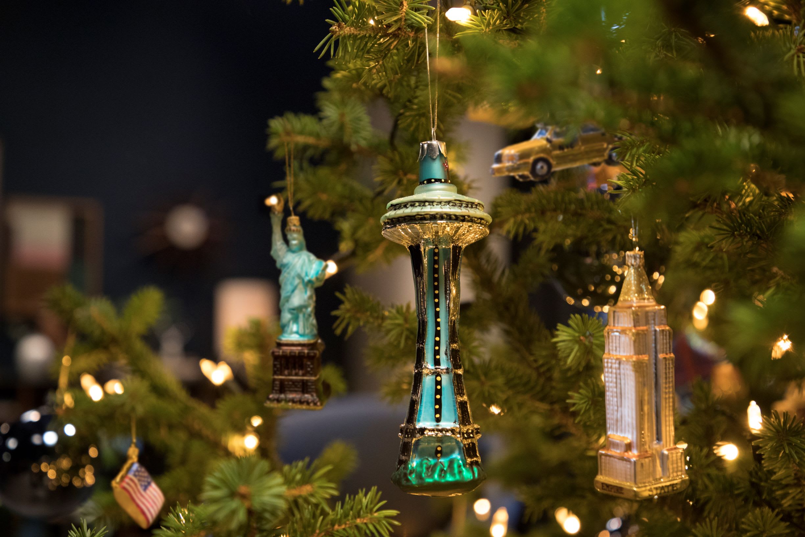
Figure out the length of the statue pedestal base. Roughly is fine. Spell it out. thirty-three millimetres
At what distance from the camera does the ornament hanging string near (x=290, y=175) appear? Roughly is fine. Spell it out. four hundred fifty-two millimetres
